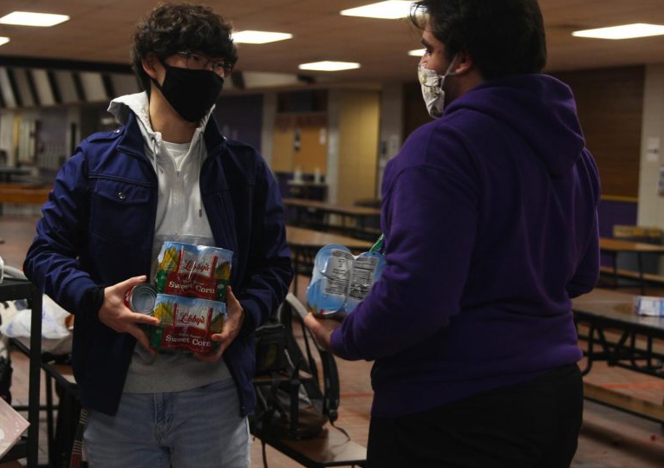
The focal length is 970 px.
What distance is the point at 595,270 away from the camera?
74.1 inches

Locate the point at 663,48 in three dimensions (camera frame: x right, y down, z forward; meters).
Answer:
(3.82, -2.13, 11.22)

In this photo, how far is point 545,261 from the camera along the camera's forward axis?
1.68 metres

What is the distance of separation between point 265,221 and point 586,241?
72 cm

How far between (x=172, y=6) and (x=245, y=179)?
397 mm

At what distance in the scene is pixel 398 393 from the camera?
1646 millimetres

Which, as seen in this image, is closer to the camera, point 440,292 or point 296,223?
point 440,292

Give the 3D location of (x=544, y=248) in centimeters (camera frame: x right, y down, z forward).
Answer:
(36, 2, 167)

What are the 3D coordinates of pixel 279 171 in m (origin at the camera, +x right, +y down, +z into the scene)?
(-1.16, -1.38, 21.35)

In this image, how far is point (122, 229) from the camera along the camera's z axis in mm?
1959

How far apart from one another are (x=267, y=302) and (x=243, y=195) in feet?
0.78

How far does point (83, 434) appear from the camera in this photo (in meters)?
2.07

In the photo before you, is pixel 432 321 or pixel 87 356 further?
pixel 87 356

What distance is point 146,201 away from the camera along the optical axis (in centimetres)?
197

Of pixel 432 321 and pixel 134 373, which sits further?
pixel 134 373

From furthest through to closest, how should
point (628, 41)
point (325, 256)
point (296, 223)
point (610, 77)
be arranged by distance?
point (296, 223), point (610, 77), point (628, 41), point (325, 256)

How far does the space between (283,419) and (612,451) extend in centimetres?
252

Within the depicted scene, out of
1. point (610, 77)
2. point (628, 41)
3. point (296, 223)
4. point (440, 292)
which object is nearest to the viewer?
point (440, 292)

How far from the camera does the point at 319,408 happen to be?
3.34 m

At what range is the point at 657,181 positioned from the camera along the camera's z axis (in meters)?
12.7

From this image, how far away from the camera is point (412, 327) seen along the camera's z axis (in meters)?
1.54

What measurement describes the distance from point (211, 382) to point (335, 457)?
3.61 ft

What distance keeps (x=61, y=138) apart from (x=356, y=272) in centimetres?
3303
